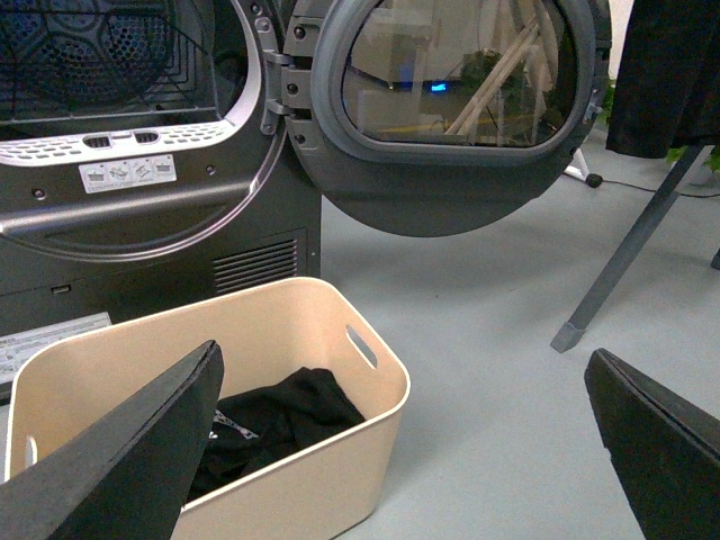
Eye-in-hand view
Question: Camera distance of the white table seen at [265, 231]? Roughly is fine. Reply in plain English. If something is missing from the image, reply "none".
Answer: none

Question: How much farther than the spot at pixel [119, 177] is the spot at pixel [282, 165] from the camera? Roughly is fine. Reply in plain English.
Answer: About 10 cm further away.

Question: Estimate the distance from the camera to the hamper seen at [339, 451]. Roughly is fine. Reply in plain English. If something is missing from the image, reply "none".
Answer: Around 42 cm.

